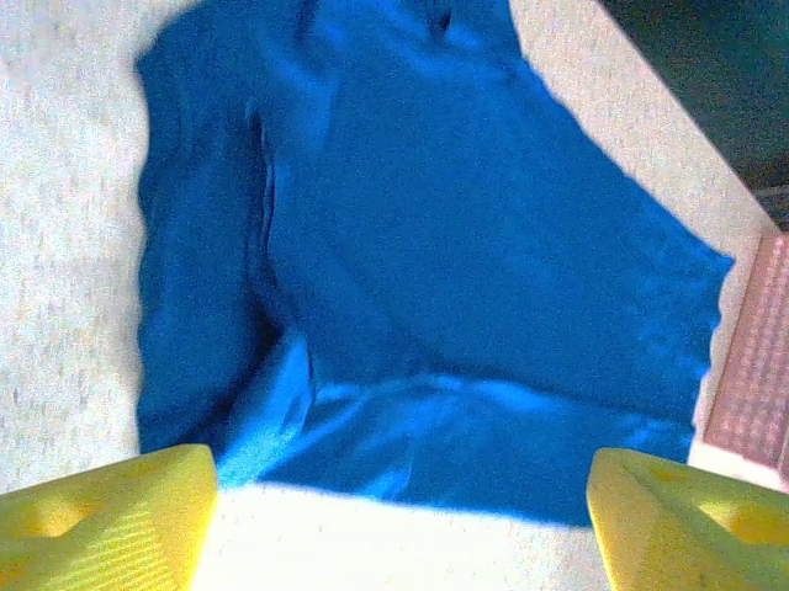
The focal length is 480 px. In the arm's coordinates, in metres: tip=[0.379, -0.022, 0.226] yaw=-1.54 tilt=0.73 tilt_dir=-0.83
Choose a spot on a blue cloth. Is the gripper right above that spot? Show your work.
Blue cloth: at (414, 298)
Where the gripper would land: (194, 350)
Gap right in the picture ≈ 0.151 m
Gap up in the picture ≈ 0.026 m
Picture right, in the arm's axes = (cos(yaw), sin(yaw)) = (cos(-1.54), sin(-1.54)) = (0.031, -1.000)
Picture up, in the arm's axes = (-sin(yaw), cos(yaw)) = (1.000, 0.031)
Move = gap right × picture right + gap up × picture up = 0.151 × (0.031, -1.000) + 0.026 × (1.000, 0.031) = (0.031, -0.150) m
New position = tip + move = (0.379, -0.022) + (0.031, -0.150) = (0.410, -0.172) m
Distance to move = √(0.031² + (-0.150)²) = 0.153 m
Lined up (within 0.02 m)? 0.153 ≥ 0.02, so no
